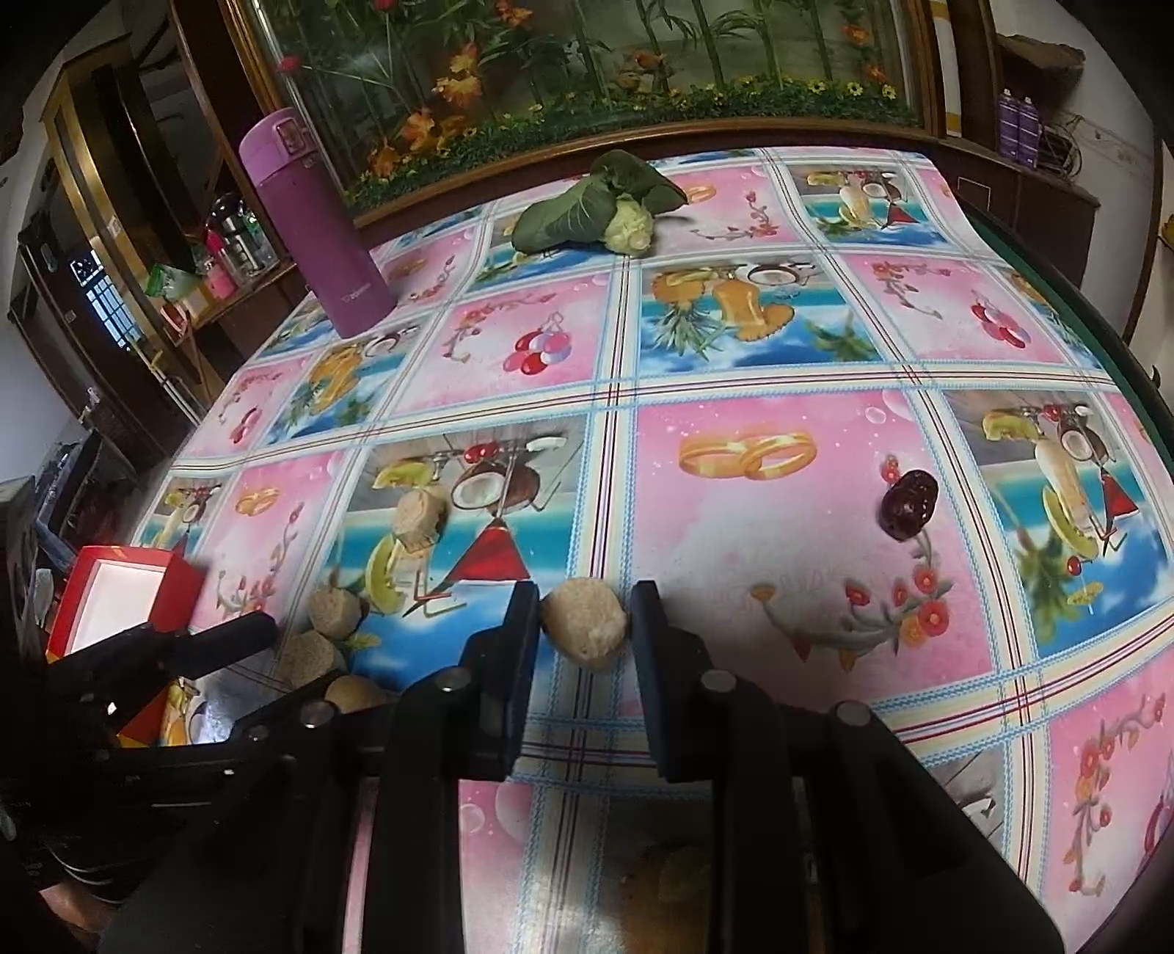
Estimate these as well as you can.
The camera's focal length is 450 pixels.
What is the depth value of the tan fruit?
a. 2.3 in
b. 4.8 in
Answer: b. 4.8 in
Could you estimate how far the dark red date is from the camera?
a. 4.6 in
b. 2.7 in
Answer: a. 4.6 in
For a two-finger grasp, how wide is the tan fruit?
a. 4.0 in
b. 0.5 in
c. 1.1 in
d. 2.0 in
Answer: c. 1.1 in
